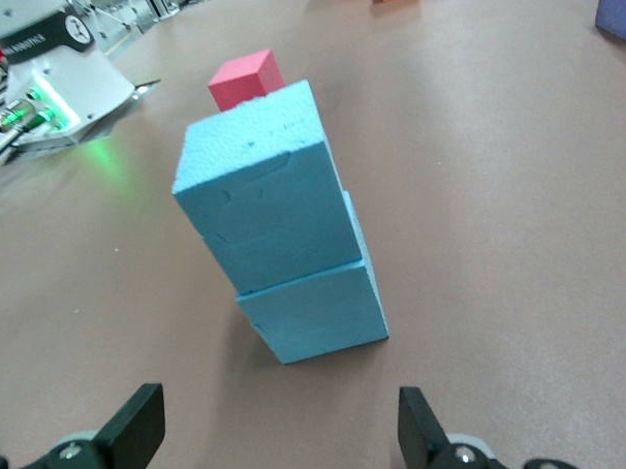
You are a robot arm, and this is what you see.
Shift the hand to face the block at (245, 77): how much over and up or down? Tell me briefly.
Answer:
Needs 5.5 cm to the left and 20.6 cm up to point at the block at (245, 77).
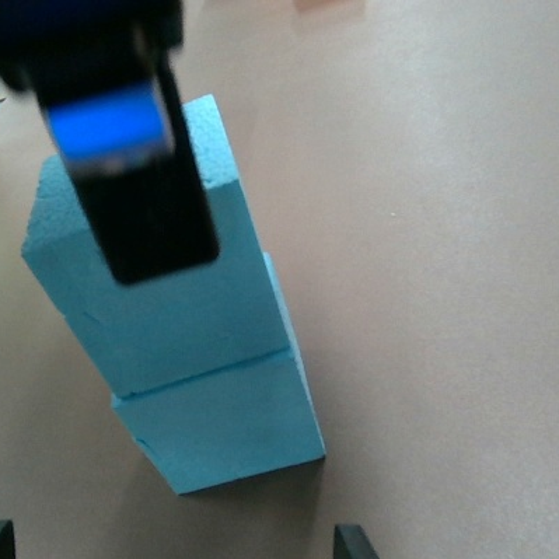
Shift the hand to face the block at (181, 325): how much over and up or down? Tell me briefly.
Answer:
Needs 0.1 cm to the right and 6.4 cm up to point at the block at (181, 325).
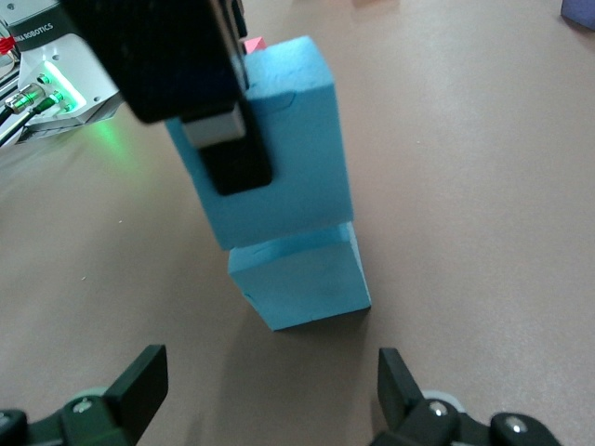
Shift the hand to face the block at (298, 279): how much over and up or down? Tell me briefly.
Answer:
Needs 1.1 cm to the right and 2.9 cm up to point at the block at (298, 279).
